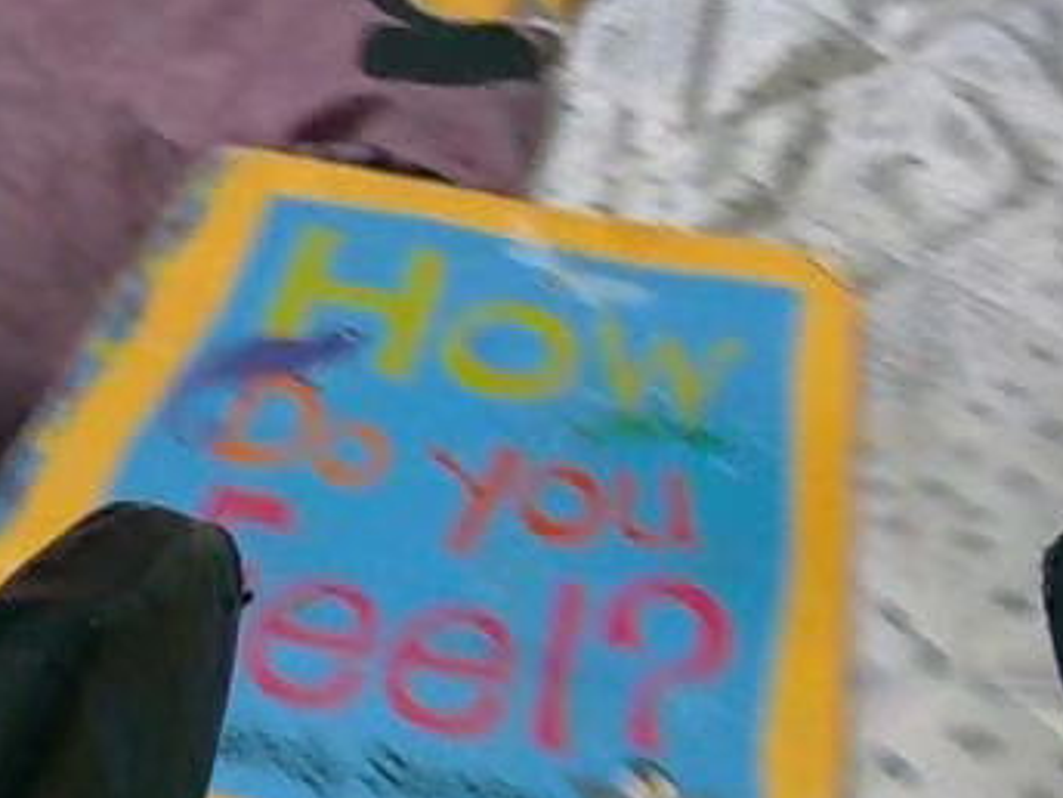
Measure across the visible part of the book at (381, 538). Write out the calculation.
True size: about 17.0 cm
Edge pixels: (5, 469), (843, 623)
Size in the image = sqrt((843 - 5)^2 + (623 - 469)^2) = 852 px
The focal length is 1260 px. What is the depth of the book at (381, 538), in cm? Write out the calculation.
Depth = focal length * true size / size in the image = 1260 * 17.0 / 852 = 25.1 cm
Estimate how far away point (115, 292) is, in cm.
29.0
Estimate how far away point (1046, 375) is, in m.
0.307
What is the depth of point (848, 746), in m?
0.230
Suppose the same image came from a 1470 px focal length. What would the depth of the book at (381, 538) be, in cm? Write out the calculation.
Depth = focal length * true size / size in the image = 1470 * 17.0 / 852 = 29.3 cm
